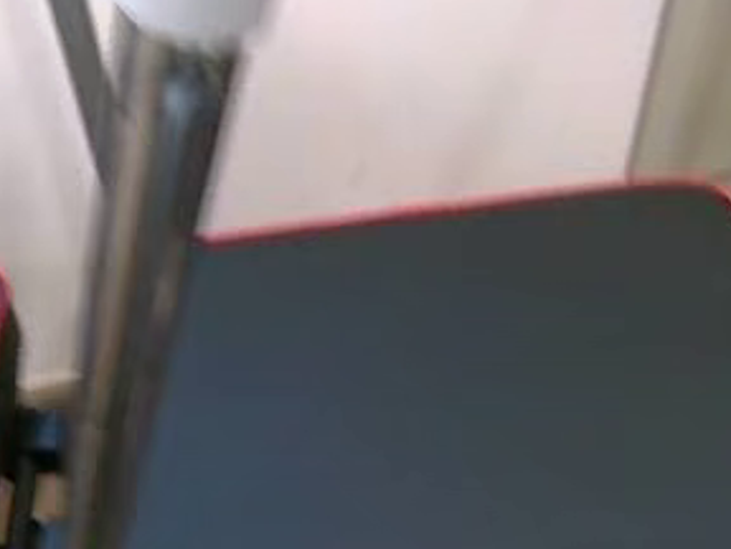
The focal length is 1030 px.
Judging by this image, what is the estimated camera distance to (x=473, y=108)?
3.146ft

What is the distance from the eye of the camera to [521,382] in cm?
36.8

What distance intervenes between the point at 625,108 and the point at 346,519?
75.6cm

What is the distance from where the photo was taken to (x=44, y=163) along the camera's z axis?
863 mm

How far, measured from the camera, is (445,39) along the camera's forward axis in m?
0.884

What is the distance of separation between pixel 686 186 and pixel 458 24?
493 mm

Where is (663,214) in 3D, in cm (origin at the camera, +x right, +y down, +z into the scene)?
(11.4, -2.2, 40.9)

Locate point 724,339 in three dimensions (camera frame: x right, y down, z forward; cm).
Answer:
(12.5, 2.3, 36.8)

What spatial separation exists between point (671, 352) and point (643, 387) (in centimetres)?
1.8

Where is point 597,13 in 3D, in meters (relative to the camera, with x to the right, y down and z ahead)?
(0.194, -0.216, 0.910)

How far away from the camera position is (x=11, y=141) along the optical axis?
837 millimetres

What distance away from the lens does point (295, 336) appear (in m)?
0.392

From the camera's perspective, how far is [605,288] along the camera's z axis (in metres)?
0.389

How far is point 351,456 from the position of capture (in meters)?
0.357

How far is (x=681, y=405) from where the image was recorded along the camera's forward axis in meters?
0.355
